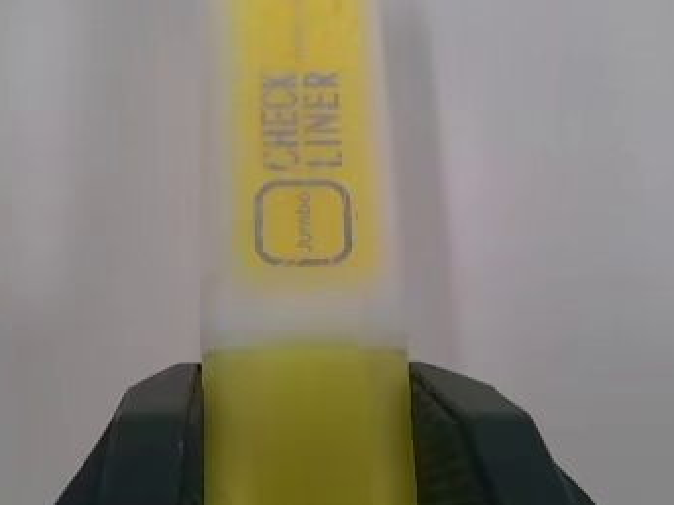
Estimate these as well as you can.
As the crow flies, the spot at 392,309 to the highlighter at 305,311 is 1.0 centimeters.
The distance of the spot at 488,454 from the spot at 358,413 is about 1.9 centimeters.
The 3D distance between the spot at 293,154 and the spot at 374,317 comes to 2.2 centimeters.
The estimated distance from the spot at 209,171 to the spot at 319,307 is 2.2 centimeters.
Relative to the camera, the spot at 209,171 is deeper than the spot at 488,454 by 2.5 centimeters.
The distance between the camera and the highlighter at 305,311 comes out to 9.0 centimeters.
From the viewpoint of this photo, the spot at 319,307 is 9.0 centimeters away.
